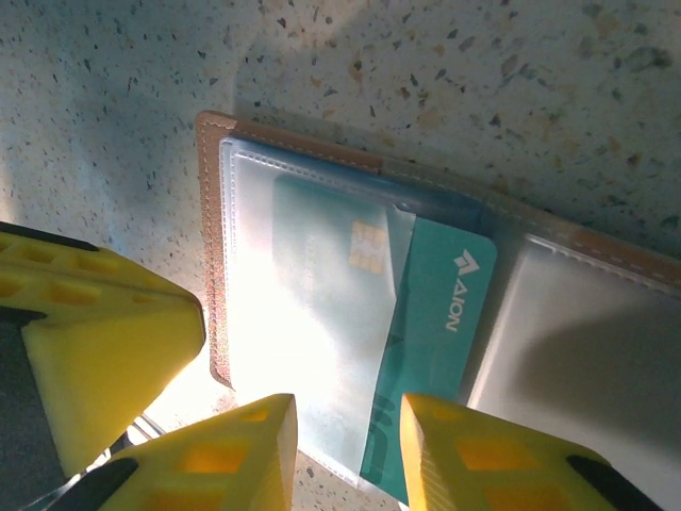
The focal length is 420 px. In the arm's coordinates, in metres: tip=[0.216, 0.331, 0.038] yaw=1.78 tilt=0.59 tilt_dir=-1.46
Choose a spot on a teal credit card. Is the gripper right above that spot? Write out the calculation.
Teal credit card: pixel (450, 263)
Going straight down, the gripper lands at: (379, 380)
Gap right in the picture ≈ 0.015 m
Gap up in the picture ≈ 0.035 m
Picture right, in the arm's axes = (cos(yaw), sin(yaw)) = (cos(1.78), sin(1.78)) = (-0.208, 0.978)
Picture up, in the arm's axes = (-sin(yaw), cos(yaw)) = (-0.978, -0.208)
Move = gap right · picture right + gap up · picture up = 0.015 · (-0.208, 0.978) + 0.035 · (-0.978, -0.208) = (-0.037, 0.007) m
New position = tip + move = (0.216, 0.331) + (-0.037, 0.007) = (0.179, 0.338) m
Distance to move = √((-0.037)² + 0.007²) = 0.038 m
Lined up (within 0.02 m)? 0.038 ≥ 0.02, so no
